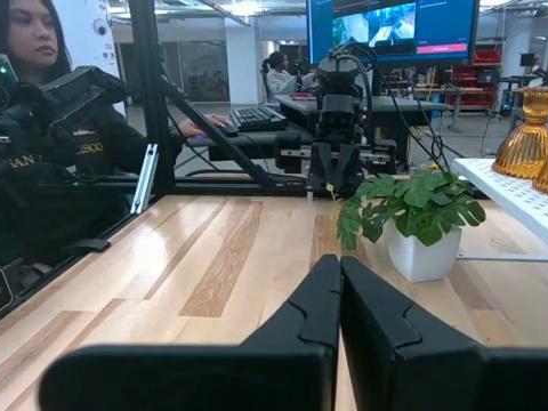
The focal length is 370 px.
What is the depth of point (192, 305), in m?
0.411
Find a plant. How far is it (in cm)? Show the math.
Pixel: (429, 203)
Edges: (340, 212), (480, 205)
Apparent size = sqrt((480 - 340)**2 + (212 - 205)**2) = 140 px
Physical size ~ 15.7 cm
Depth = focal length * physical size / apparent size = 370 * 15.7 / 140 = 41.5 cm
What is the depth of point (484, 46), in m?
4.211
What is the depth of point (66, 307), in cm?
40.7
